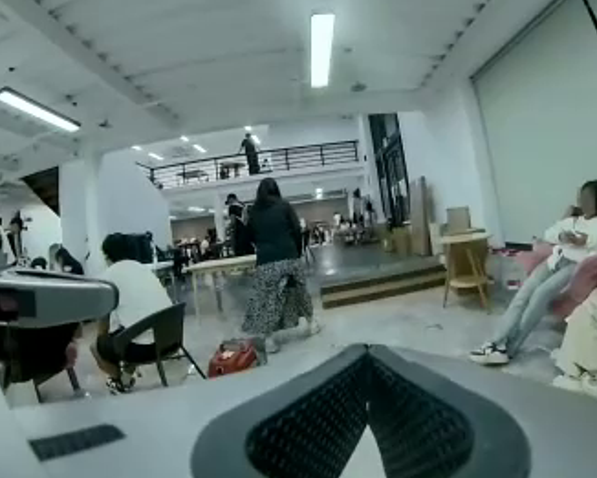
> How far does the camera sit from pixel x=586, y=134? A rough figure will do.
Roughly 51 in.
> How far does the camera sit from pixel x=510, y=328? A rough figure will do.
Roughly 53 in.
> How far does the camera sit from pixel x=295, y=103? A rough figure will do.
Roughly 149 in.
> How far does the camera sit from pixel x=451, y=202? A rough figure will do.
Roughly 136 in.
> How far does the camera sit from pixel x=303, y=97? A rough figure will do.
Roughly 143 in.
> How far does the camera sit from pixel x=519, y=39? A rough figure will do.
Roughly 67 in.
